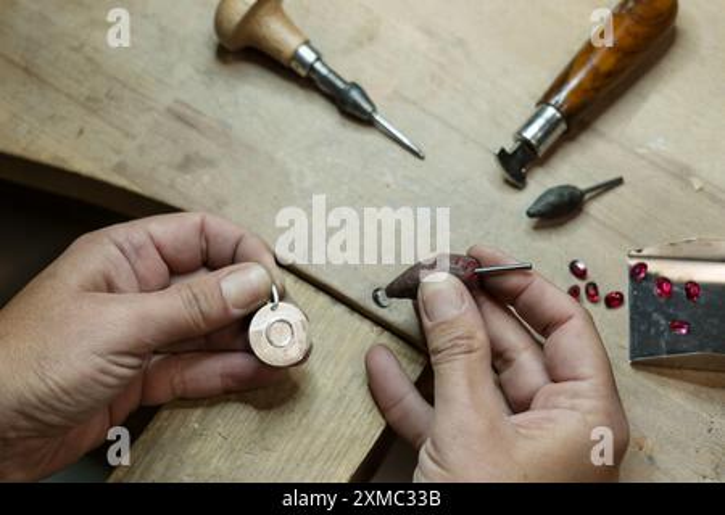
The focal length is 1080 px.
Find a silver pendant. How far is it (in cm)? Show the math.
Pixel: (281, 333)
Endpoints: (273, 287), (287, 367)
Apparent span = √((287 − 273)² + (367 − 287)²) = 81 px
True span ≈ 3.2 cm
Distance from the camera = focal length × true span ÷ apparent span = 1080 × 3.2 ÷ 81 = 42.7 cm
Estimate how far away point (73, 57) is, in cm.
49.4
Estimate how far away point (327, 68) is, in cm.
48.0
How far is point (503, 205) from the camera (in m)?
0.472
